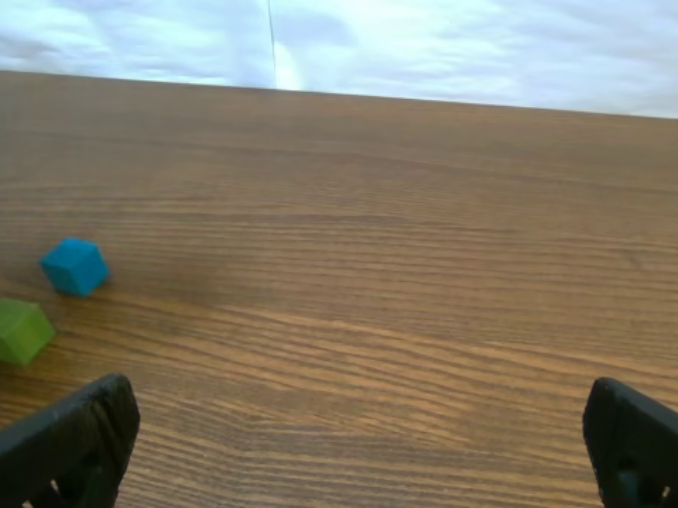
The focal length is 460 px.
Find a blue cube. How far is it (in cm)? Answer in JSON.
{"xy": [74, 267], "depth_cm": 30.3}
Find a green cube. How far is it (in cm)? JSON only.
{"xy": [12, 330], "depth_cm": 26.0}
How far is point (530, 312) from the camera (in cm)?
30.5
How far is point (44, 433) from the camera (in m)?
0.07
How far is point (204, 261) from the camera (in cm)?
34.4
